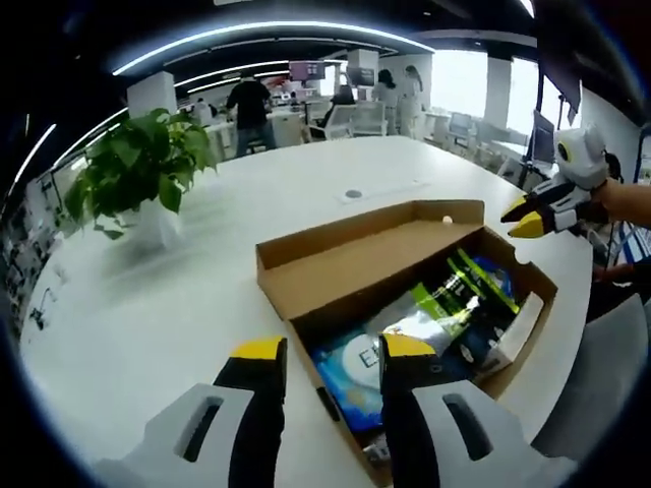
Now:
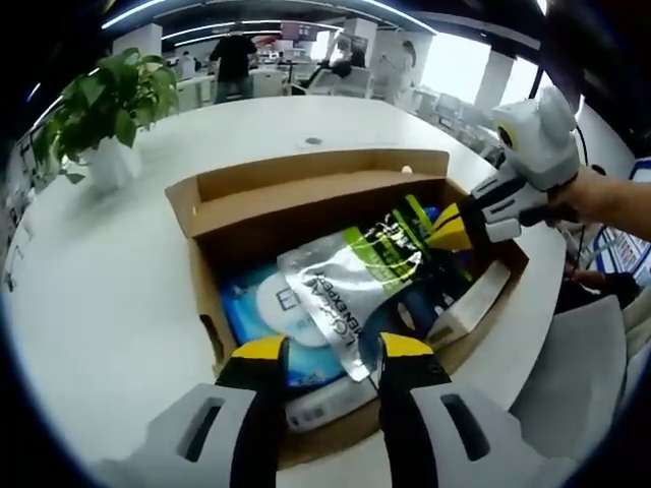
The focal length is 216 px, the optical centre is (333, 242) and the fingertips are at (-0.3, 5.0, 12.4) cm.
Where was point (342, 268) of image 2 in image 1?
[414, 323]
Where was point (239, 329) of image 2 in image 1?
[332, 387]
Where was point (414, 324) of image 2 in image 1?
[472, 358]
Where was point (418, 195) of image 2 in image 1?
[465, 247]
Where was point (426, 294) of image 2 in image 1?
[482, 331]
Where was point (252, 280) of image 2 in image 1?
[337, 344]
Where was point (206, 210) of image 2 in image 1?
[281, 283]
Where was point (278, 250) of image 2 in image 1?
[362, 316]
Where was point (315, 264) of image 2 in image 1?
[393, 324]
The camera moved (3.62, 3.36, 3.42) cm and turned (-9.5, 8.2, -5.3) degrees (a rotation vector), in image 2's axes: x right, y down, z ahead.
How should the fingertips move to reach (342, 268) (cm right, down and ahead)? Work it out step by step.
Same point in image 1: (414, 323)
Lens distortion: too large to triangulate
Depth by eye ≈ 18.6 cm
Right of the camera = (x - centre x) * depth / focal length = (342 - 333) * 18.6 / 216 = 0.8 cm
Down from the camera = (y - centre y) * depth / focal length = (268 - 242) * 18.6 / 216 = 2.2 cm
Offset = (right, down, depth) - fingertips = (0.8, 2.2, 18.6) - (-0.3, 5.0, 12.4) = (1.1, -2.8, 6.2) cm
Between the fingers? no
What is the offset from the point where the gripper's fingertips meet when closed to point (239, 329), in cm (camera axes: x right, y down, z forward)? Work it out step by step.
Same point in image 1: (332, 387)
Lens distortion: too large to triangulate
Depth by eye ≈ 14.3 cm
Right of the camera ≈ -7.2 cm
Down from the camera ≈ 6.7 cm
Offset = (right, down, depth) - fingertips = (-7.2, 6.7, 14.3) - (-0.3, 5.0, 12.4) = (-6.9, 1.7, 1.9) cm
Between the fingers? no
